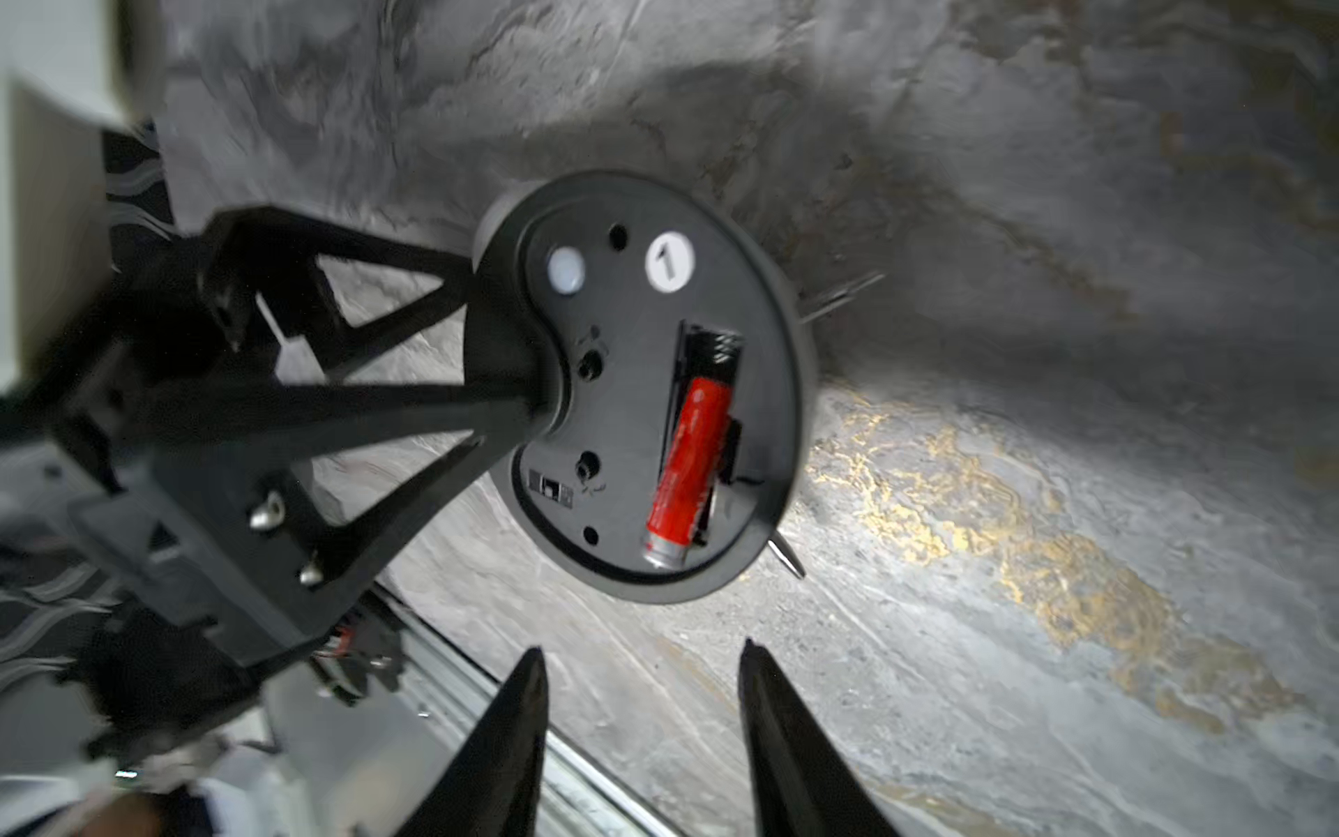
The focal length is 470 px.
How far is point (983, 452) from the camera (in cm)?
13.4
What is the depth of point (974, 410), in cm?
13.3
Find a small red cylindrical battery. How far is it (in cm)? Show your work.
Position in the image: (704, 416)
Edges: (660, 566), (717, 381)
Size in the image = sqrt((717 - 660)**2 + (566 - 381)**2) = 194 px
Physical size ~ 4.8 cm
Depth = focal length * physical size / size in the image = 470 * 4.8 / 194 = 11.6 cm
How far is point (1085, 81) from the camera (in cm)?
10.7
